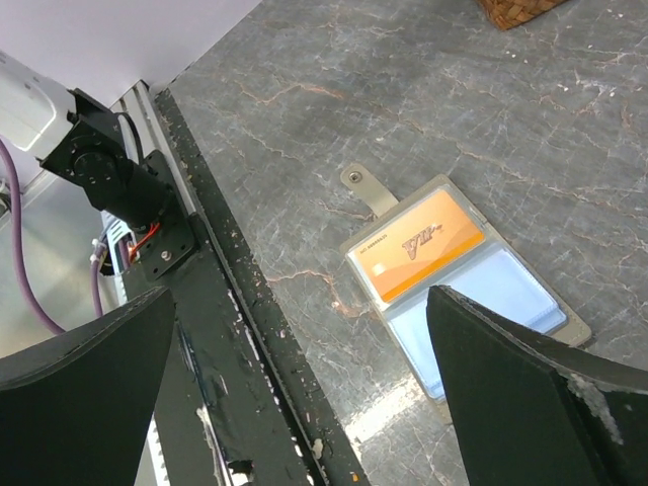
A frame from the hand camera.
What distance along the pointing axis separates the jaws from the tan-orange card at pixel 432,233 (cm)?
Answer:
around 13.1 centimeters
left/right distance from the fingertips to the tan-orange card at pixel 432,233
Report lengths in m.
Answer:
right by 0.097 meters
